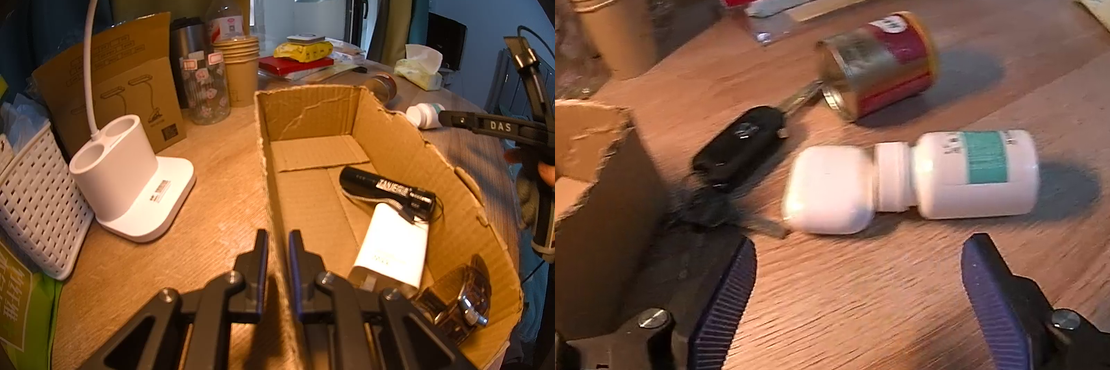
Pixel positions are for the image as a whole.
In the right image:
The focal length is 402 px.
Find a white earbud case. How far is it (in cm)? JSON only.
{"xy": [828, 189], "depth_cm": 19.3}
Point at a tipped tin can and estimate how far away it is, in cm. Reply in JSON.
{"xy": [880, 63], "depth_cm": 23.0}
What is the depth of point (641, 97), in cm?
30.5
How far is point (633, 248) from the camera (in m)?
0.177
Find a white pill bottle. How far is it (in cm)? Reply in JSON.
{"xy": [967, 173], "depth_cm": 17.3}
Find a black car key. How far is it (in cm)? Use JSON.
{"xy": [741, 144], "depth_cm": 22.9}
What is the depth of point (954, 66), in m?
0.300
